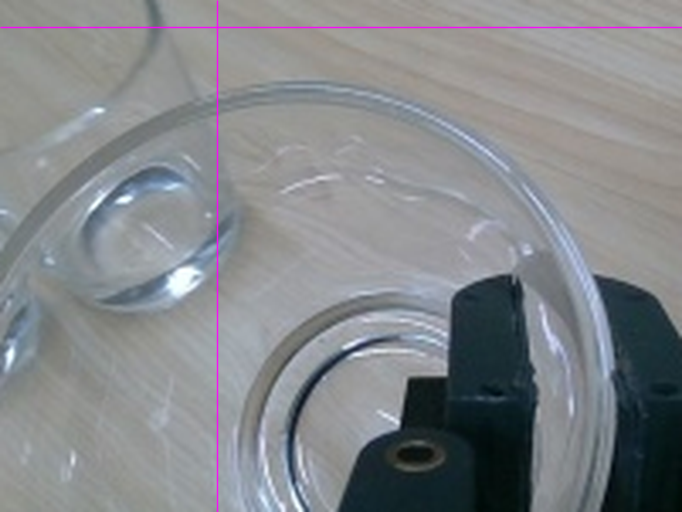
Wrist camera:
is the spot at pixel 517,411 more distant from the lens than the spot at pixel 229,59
no

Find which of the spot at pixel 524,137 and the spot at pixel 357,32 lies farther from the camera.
the spot at pixel 357,32

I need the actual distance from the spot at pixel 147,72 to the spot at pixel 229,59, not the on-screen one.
12.9 cm

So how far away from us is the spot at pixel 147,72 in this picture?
19.6 cm

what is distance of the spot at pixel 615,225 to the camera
23.2 cm

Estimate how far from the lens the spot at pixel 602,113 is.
25.9 cm

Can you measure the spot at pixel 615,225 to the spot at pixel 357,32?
14.1 cm

